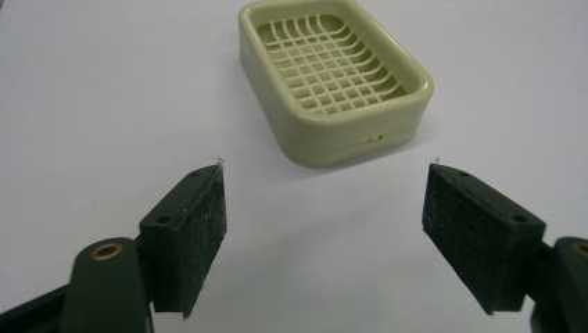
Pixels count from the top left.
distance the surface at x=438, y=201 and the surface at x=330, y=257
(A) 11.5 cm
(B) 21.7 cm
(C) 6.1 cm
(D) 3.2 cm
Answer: (C) 6.1 cm
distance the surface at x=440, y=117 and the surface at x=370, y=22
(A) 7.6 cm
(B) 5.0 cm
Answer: (A) 7.6 cm
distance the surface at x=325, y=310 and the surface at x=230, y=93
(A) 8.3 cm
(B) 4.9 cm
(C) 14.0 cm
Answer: (C) 14.0 cm
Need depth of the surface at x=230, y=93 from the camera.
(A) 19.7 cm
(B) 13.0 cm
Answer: (A) 19.7 cm
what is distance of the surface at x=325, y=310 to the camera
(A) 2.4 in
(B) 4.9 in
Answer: (B) 4.9 in
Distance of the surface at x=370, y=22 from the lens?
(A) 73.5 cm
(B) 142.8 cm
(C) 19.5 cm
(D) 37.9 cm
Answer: (C) 19.5 cm
